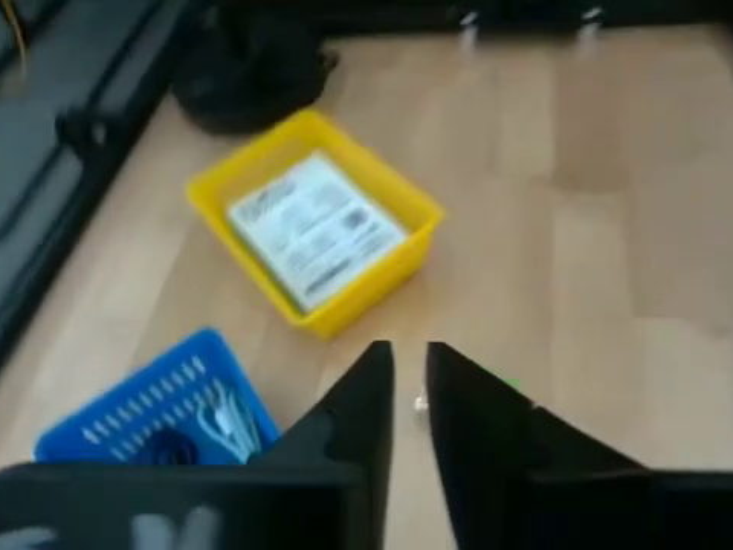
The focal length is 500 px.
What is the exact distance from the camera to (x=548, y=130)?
1.332 ft

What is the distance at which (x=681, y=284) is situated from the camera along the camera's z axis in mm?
315

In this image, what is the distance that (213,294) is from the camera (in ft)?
1.192

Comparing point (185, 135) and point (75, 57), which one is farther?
point (75, 57)

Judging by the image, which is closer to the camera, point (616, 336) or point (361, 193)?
point (616, 336)

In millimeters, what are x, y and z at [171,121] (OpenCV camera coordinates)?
(-196, -154, 489)

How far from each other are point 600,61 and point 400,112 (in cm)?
18.2

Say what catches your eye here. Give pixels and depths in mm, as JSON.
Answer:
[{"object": "white printed packet", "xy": [310, 229], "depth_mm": 340}]

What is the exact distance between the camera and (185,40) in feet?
1.765

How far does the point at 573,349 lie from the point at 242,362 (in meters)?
0.211

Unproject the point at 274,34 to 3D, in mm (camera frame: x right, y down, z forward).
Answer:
(-92, -238, 488)

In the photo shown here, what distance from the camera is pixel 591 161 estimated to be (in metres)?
0.382

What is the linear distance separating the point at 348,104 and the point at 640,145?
0.247 meters

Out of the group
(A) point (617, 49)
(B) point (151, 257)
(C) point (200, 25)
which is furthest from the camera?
(C) point (200, 25)

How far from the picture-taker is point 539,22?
1.520ft

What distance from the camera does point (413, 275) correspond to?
0.348 meters

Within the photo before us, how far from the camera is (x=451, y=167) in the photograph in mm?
400

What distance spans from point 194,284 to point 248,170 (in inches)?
3.76
